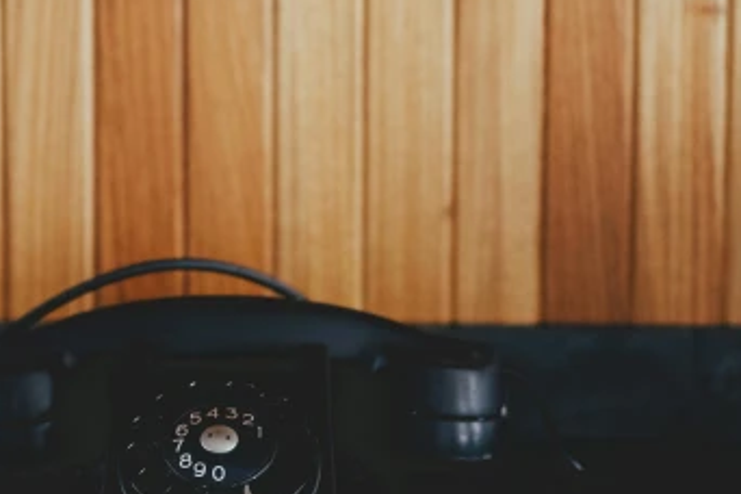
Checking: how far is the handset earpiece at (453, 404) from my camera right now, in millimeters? Roughly 902 millimeters from the viewpoint.
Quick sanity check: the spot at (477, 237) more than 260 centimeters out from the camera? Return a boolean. false
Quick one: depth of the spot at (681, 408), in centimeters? About 103 centimeters.
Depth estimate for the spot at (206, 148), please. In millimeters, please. It's 1049 millimeters away.
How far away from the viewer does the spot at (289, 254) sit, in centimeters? The spot at (289, 254) sits about 105 centimeters away.
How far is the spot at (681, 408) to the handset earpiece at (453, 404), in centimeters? It comes to 17 centimeters.
